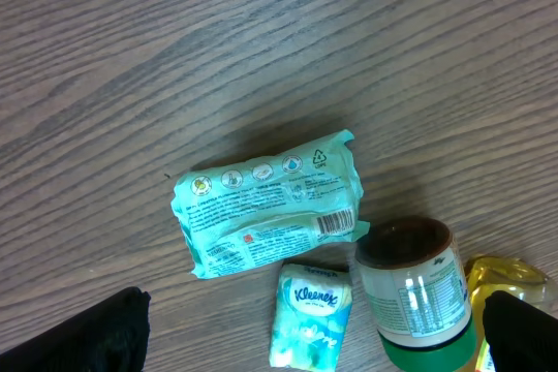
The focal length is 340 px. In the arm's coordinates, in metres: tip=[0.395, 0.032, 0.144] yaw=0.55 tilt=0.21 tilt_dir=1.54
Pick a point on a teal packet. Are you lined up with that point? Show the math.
Teal packet: pixel (267, 207)
Spot straight below the gripper: (302, 189)
Error right in the picture: about -0.023 m
Error up in the picture: about -0.011 m
Picture right, in the arm's axes = (cos(yaw), sin(yaw)) = (cos(0.55), sin(0.55)) = (0.853, 0.523)
Picture up, in the arm's axes = (-sin(yaw), cos(yaw)) = (-0.523, 0.853)
Move = error right * picture right + error up * picture up = -0.023 * (0.853, 0.523) + (-0.011) * (-0.523, 0.853) = (-0.014, -0.021) m
Target = tip + move = (0.395, 0.032) + (-0.014, -0.021) = (0.381, 0.011) m
Distance to move = sqrt((-0.014)^2 + (-0.021)^2) = 0.025 m
Lined up (within 0.02 m)? 0.025 >= 0.02, so no
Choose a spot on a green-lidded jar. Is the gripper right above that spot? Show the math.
Green-lidded jar: pixel (406, 256)
Spot straight below the gripper: (302, 189)
Error right in the picture: about 0.060 m
Error up in the picture: about -0.034 m
Picture right, in the arm's axes = (cos(yaw), sin(yaw)) = (cos(0.55), sin(0.55)) = (0.853, 0.523)
Picture up, in the arm's axes = (-sin(yaw), cos(yaw)) = (-0.523, 0.853)
Move = error right * picture right + error up * picture up = 0.060 * (0.853, 0.523) + (-0.034) * (-0.523, 0.853) = (0.069, 0.002) m
Target = tip + move = (0.395, 0.032) + (0.069, 0.002) = (0.464, 0.034) m
Distance to move = sqrt(0.069^2 + 0.002^2) = 0.069 m
Lined up (within 0.02 m)? 0.069 >= 0.02, so no
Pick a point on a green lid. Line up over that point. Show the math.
Green lid: pixel (421, 357)
Spot straight below the gripper: (302, 189)
Error right in the picture: about 0.070 m
Error up in the picture: about -0.099 m
Picture right, in the arm's axes = (cos(yaw), sin(yaw)) = (cos(0.55), sin(0.55)) = (0.853, 0.523)
Picture up, in the arm's axes = (-sin(yaw), cos(yaw)) = (-0.523, 0.853)
Move = error right * picture right + error up * picture up = 0.070 * (0.853, 0.523) + (-0.099) * (-0.523, 0.853) = (0.111, -0.048) m
Target = tip + move = (0.395, 0.032) + (0.111, -0.048) = (0.506, -0.016) m
Distance to move = sqrt(0.111^2 + (-0.048)^2) = 0.121 m
Already lined up (within 0.02 m)? 0.121 >= 0.02, so no
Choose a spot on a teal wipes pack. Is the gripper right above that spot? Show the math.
Teal wipes pack: pixel (314, 300)
Spot straight below the gripper: (302, 189)
Error right in the picture: about 0.007 m
Error up in the picture: about -0.078 m
Picture right, in the arm's axes = (cos(yaw), sin(yaw)) = (cos(0.55), sin(0.55)) = (0.853, 0.523)
Picture up, in the arm's axes = (-sin(yaw), cos(yaw)) = (-0.523, 0.853)
Move = error right * picture right + error up * picture up = 0.007 * (0.853, 0.523) + (-0.078) * (-0.523, 0.853) = (0.047, -0.063) m
Target = tip + move = (0.395, 0.032) + (0.047, -0.063) = (0.442, -0.031) m
Distance to move = sqrt(0.047^2 + (-0.063)^2) = 0.079 m
Lined up (within 0.02 m)? 0.079 >= 0.02, so no
